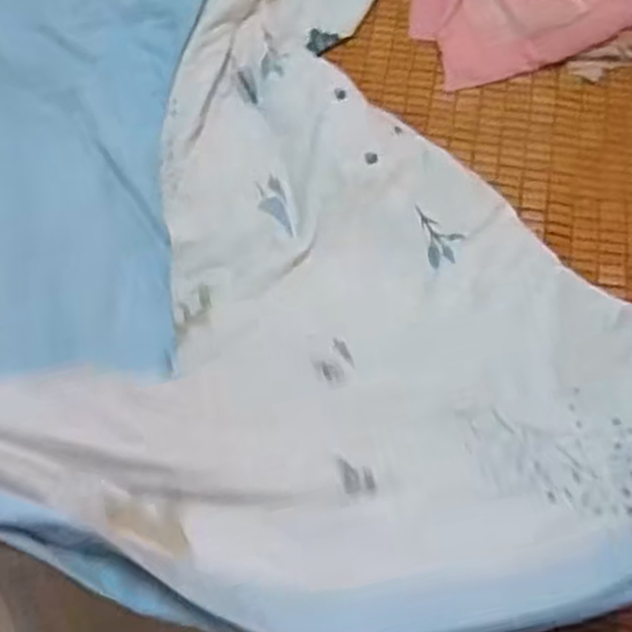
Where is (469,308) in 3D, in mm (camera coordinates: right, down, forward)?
(164, -13, 861)

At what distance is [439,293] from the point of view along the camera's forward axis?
2.878ft

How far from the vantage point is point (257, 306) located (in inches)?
35.52

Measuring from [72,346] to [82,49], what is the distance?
0.367 metres

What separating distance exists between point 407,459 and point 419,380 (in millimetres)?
98

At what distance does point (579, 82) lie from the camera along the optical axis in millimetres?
971

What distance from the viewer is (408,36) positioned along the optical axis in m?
1.021

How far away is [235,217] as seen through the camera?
92.7 centimetres

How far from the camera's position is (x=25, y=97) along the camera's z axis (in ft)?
3.128

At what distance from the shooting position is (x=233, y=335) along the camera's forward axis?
2.923ft

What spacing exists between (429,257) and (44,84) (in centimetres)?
51.2

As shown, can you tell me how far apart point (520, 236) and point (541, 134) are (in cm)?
16.0

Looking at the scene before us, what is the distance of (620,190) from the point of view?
93.3 cm

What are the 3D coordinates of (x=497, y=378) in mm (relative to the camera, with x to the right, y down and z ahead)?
(167, 52, 751)

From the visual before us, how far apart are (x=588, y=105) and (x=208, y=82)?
0.471m

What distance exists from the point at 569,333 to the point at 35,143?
639mm

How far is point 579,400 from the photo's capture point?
0.690 m

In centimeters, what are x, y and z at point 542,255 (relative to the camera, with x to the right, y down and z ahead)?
(24.7, -7.0, 86.9)
